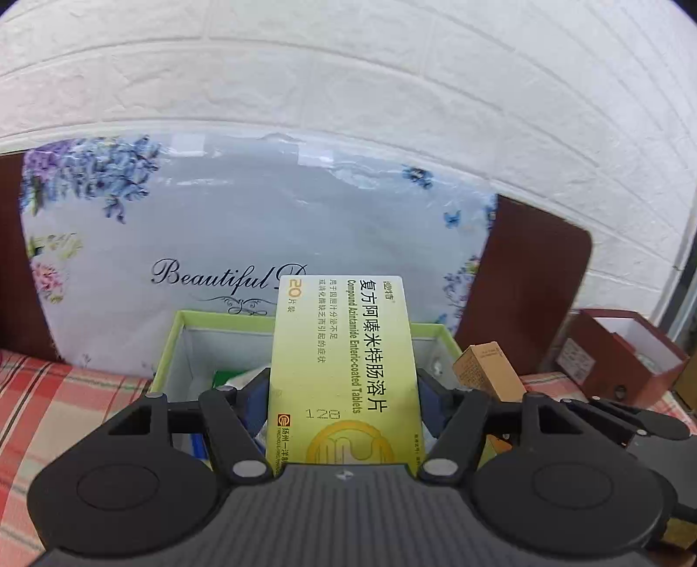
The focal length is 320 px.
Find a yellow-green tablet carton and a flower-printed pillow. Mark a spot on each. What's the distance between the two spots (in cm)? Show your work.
Yellow-green tablet carton: pixel (342, 362), depth ≈ 13.3 cm
Flower-printed pillow: pixel (244, 217), depth ≈ 25.7 cm
Gap in the image plane ≈ 12.4 cm
Depth gap = 25.7 - 13.3 = 12.4 cm
Straight-line distance = √(gap in the image plane² + depth gap²) = √(12.4² + 12.4²) = 17.5 cm
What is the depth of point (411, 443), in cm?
11.5
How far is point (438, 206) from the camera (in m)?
0.287
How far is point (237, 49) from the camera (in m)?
0.204
